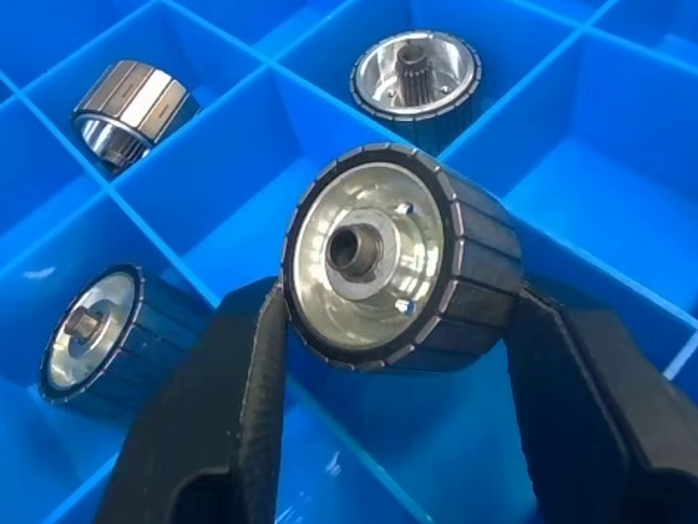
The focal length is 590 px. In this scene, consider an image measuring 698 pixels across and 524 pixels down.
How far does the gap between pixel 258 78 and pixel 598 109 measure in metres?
0.085

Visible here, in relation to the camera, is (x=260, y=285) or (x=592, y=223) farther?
(x=592, y=223)

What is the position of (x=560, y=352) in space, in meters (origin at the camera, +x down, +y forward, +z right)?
(0.012, 0.079, 0.028)

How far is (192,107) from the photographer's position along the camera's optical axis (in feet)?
0.542

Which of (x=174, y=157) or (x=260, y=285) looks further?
(x=174, y=157)

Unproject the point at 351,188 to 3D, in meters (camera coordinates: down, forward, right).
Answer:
(-0.014, 0.106, 0.001)

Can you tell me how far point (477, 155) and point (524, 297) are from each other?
0.049m

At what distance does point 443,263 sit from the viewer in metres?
0.088

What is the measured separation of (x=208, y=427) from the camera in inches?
2.60

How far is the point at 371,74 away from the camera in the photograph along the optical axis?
155 mm

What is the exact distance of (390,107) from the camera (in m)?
0.149

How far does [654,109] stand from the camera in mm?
132

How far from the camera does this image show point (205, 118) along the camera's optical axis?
0.463 ft

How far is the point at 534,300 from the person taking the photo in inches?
3.52

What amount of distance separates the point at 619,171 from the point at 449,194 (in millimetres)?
81

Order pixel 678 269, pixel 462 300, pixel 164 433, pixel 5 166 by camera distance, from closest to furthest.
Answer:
pixel 164 433
pixel 462 300
pixel 678 269
pixel 5 166

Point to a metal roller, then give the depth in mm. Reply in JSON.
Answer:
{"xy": [396, 263], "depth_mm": 92}

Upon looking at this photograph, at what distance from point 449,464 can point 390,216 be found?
5.3cm
